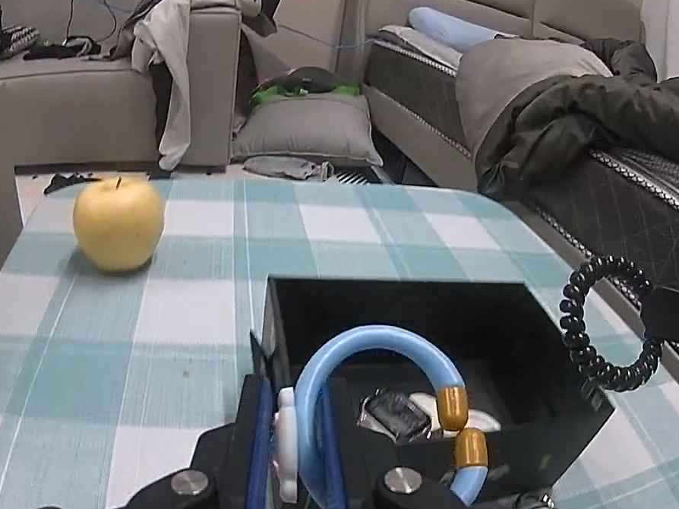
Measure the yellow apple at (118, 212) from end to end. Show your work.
Actual span ≈ 7.7 cm
Endpoints: (118, 176), (118, 273)
Span in pixels = 273 − 176 = 97 px
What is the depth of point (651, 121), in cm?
55.8
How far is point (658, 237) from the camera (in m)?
0.576
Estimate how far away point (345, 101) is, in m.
1.582
